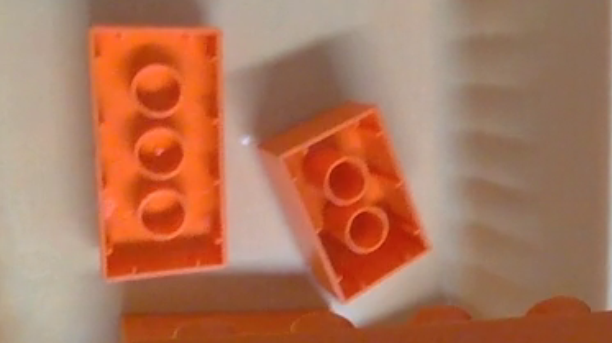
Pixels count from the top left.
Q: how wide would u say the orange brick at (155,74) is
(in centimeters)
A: 3.1
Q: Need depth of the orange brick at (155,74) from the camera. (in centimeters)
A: 16.1
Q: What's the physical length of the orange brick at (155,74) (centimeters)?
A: 6.3
